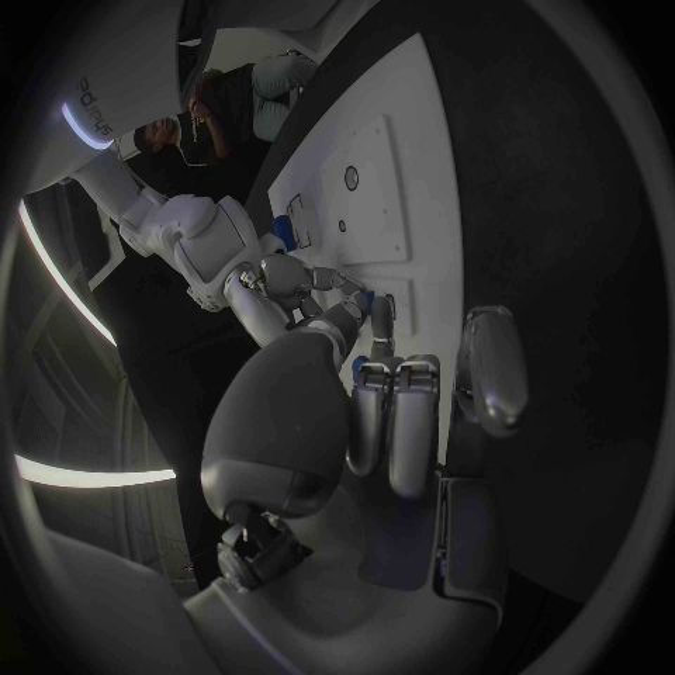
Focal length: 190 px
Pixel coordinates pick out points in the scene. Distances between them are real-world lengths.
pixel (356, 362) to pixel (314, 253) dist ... 6.2 inches
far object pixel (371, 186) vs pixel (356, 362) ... pixel (356, 362)
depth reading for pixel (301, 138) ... 9.1 inches
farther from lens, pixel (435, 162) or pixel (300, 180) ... pixel (300, 180)
